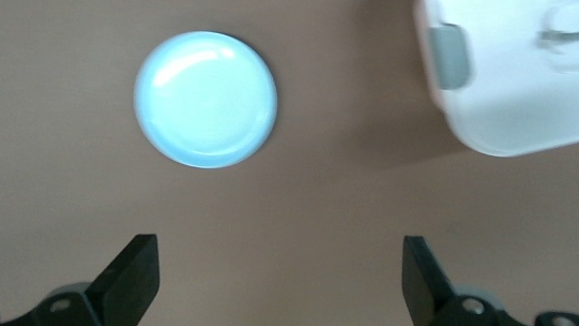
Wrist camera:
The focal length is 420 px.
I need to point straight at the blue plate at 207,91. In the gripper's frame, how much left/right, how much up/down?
left: 12.7 cm / up: 4.1 cm
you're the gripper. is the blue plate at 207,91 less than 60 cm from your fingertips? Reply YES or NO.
YES
